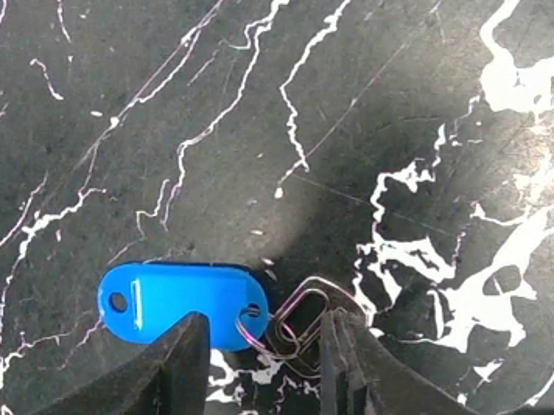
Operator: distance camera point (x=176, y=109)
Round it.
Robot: 0.16m
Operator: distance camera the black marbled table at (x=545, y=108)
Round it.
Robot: 0.14m
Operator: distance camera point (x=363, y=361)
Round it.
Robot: 0.10m
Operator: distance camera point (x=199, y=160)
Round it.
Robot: 0.16m
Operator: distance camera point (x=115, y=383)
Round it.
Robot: 0.10m
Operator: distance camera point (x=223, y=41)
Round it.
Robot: 0.15m
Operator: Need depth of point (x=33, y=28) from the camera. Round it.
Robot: 0.17m
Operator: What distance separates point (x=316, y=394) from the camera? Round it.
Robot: 0.16m
